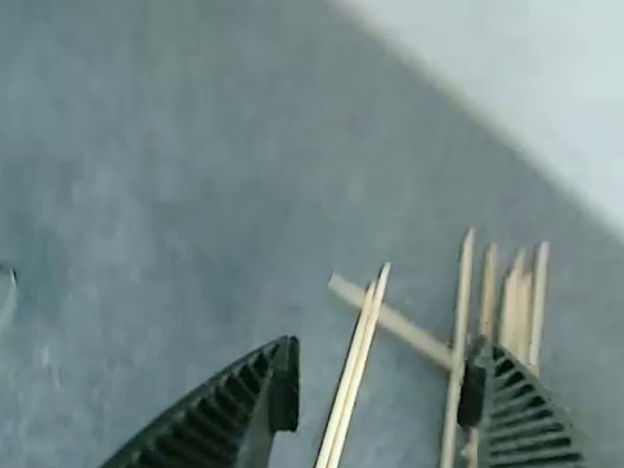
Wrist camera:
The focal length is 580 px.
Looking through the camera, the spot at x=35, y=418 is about 12.4 in away.
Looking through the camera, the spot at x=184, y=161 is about 17.4 in away.
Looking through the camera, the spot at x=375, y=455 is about 13.0 in away.
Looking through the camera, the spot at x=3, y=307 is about 10.0 in away.
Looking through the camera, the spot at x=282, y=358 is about 4.7 in away.
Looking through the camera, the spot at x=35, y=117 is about 17.4 in away.
